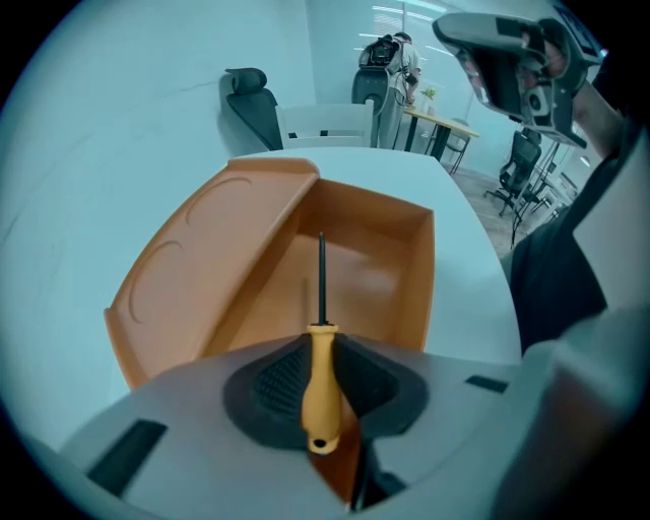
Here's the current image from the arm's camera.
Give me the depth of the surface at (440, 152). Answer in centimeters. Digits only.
122.8

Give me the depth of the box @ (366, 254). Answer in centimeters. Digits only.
16.8

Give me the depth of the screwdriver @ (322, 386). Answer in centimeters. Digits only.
9.3

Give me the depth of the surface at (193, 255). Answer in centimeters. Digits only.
10.3

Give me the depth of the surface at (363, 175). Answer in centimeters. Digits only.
26.2

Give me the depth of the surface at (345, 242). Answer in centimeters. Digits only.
17.7

